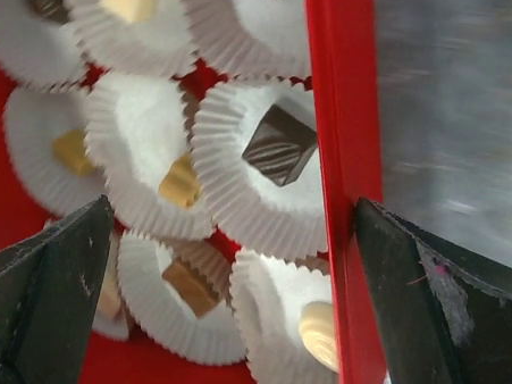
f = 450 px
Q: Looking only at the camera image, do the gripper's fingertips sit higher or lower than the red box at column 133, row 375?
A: higher
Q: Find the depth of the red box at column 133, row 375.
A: around 10 in
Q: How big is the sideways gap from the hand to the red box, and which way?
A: 2 in left
